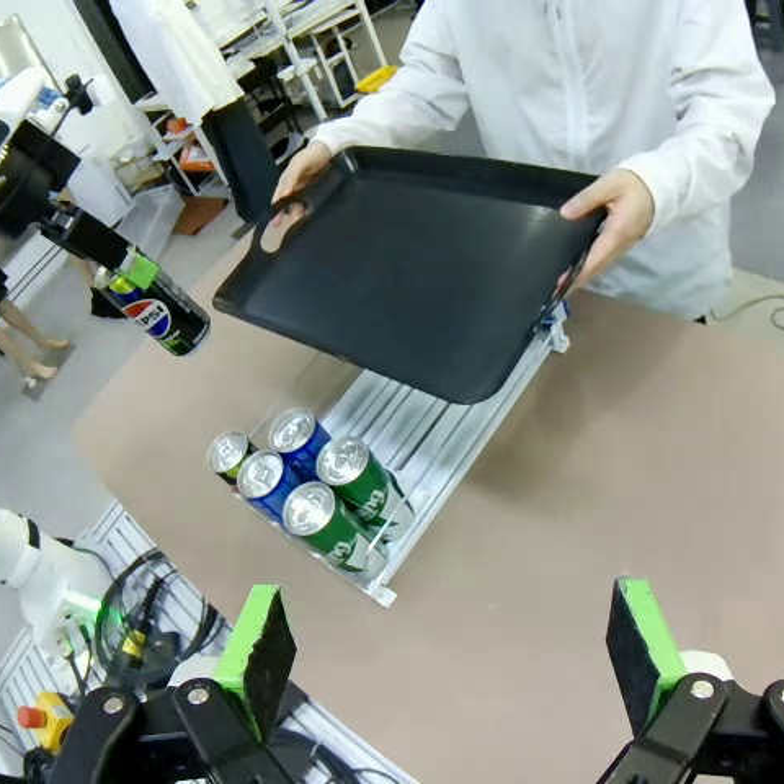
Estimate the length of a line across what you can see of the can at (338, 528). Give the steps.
True size ≈ 4.7 cm
Edge pixels: (316, 551), (352, 515)
Apparent size = √((352 - 316)² + (551 - 515)²) = 51 px
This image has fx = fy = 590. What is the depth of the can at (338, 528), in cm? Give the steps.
Depth = focal length × true size / apparent size = 590 × 4.7 / 51 = 54.4 cm
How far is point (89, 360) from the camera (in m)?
2.646
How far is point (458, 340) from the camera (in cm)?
53.0
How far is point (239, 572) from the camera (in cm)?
65.4
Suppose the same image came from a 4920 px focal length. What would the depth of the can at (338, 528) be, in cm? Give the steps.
Depth = focal length × true size / apparent size = 4920 × 4.7 / 51 = 453.4 cm
